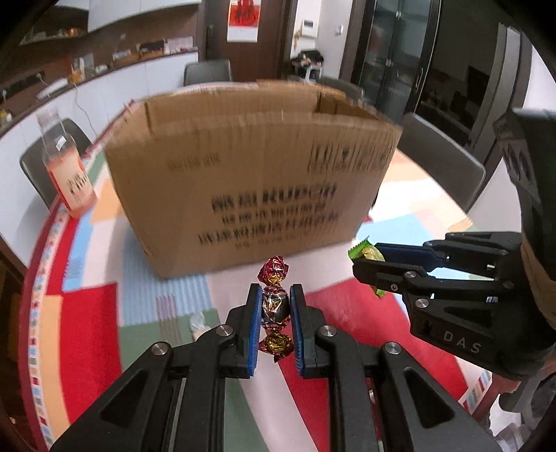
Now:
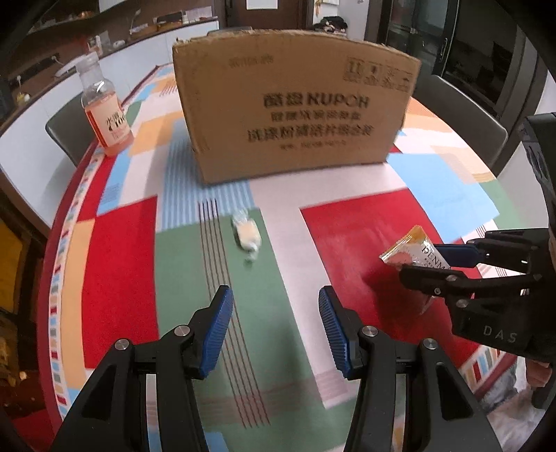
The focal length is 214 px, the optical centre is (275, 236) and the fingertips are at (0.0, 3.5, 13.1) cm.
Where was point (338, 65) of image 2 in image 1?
[301, 155]
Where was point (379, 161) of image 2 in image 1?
[347, 238]
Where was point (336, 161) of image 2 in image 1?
[299, 248]
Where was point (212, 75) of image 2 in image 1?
[149, 180]
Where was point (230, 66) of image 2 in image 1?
[169, 170]
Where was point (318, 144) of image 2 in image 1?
[277, 239]
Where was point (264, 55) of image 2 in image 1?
[208, 154]
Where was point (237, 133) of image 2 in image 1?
[186, 237]
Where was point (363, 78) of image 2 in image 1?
[331, 164]
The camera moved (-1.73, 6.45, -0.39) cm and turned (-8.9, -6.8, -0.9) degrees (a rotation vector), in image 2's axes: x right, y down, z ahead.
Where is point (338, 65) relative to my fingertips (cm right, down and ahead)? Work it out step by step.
In image 1: (301, 155)
Lens distortion: too large to triangulate
Depth by eye ~ 12.8 cm
Right of the camera ~ 5.2 cm
Down from the camera ~ -14.0 cm
From the fingertips = (right, down, depth) - fingertips = (5.2, -14.0, 12.8) - (0.0, 3.5, 13.1) = (5.2, -17.5, -0.3) cm
Is that point where the fingertips would close? no
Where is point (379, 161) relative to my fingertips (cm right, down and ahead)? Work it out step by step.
In image 1: (347, 238)
Lens distortion: too large to triangulate
Depth by eye ~ 24.0 cm
Right of the camera ~ 13.4 cm
Down from the camera ~ -9.7 cm
From the fingertips = (right, down, depth) - fingertips = (13.4, -9.7, 24.0) - (0.0, 3.5, 13.1) = (13.4, -13.2, 10.9) cm
Is that point where the fingertips would close? no
